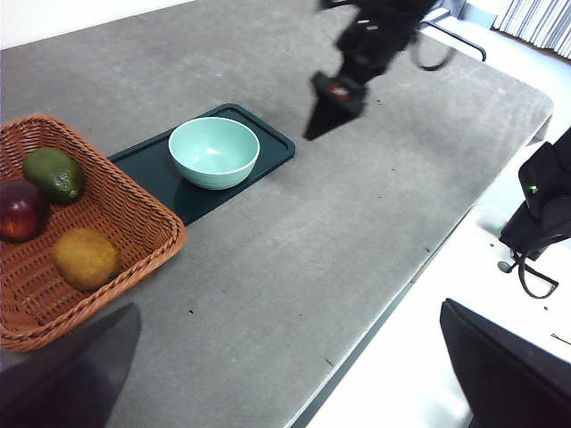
[request] What distance along the pointing axis separates the jaws from the basket at (x=135, y=201)? Answer in inches. Return JSON.
[reply] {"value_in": 13.2}
[request] Need the left-right offset of the basket at (x=135, y=201) wrt the fingertips. Answer in inches. Return JSON. Use signs: + is right.
[reply] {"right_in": -7.1}
[request] Looking at the image, does the orange-brown fruit at (x=86, y=257) sit to the right of the end effector? Return JSON.
[reply] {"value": false}
[request] The orange-brown fruit at (x=86, y=257) — how far ahead of the fingertips along the approach axis? Answer in inches. Return JSON.
[reply] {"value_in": 10.3}
